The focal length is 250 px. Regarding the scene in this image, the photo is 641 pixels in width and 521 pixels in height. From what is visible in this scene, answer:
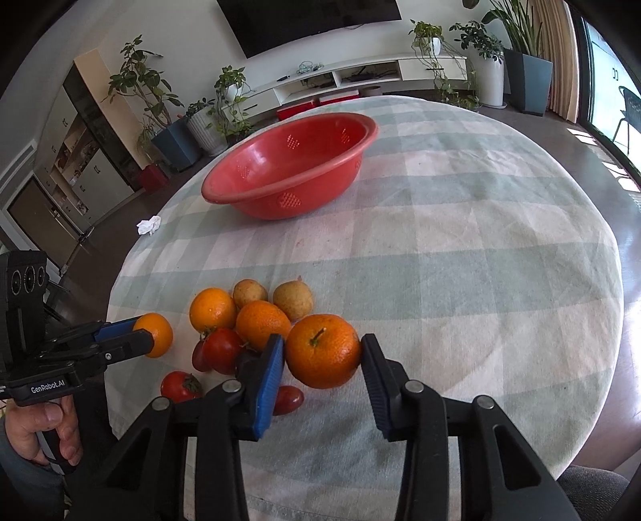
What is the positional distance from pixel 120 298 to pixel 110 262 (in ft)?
7.301

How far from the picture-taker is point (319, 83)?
1660 millimetres

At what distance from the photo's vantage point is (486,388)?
104 millimetres

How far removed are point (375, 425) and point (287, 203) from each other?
17.8cm

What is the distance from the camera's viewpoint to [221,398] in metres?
0.067

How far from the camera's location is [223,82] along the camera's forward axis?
4.860 feet

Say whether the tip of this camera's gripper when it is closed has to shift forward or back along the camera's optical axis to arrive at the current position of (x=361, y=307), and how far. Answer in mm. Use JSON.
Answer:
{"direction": "forward", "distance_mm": 34}

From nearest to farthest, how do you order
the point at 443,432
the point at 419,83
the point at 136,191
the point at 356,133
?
the point at 443,432, the point at 356,133, the point at 419,83, the point at 136,191

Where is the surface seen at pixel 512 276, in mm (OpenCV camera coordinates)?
(134, -1, 134)

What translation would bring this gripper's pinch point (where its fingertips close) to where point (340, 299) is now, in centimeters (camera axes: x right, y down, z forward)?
(1.2, -2.2, 4.3)

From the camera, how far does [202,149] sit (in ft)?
7.113

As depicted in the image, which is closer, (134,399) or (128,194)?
(134,399)

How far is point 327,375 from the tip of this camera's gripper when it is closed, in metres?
0.027

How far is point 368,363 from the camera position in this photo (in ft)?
0.311

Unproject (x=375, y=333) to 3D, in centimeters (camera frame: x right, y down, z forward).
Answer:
(3.4, 3.5, 14.9)

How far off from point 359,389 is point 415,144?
0.286m

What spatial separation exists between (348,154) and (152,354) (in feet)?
0.725

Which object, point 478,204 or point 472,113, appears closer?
point 478,204

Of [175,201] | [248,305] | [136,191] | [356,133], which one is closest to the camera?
[248,305]

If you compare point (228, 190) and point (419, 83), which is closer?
point (228, 190)

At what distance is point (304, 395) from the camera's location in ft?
0.456

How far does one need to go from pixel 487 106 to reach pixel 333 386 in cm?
222.6

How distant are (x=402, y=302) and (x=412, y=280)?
0.72 inches

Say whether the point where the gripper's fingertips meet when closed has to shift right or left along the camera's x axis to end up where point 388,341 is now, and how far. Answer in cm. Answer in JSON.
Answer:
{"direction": "right", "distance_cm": 4.0}

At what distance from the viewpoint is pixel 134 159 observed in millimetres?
2081

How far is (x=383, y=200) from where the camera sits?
8.49 inches

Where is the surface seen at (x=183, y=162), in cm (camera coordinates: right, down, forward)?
(-146.1, -123.1, 210.3)
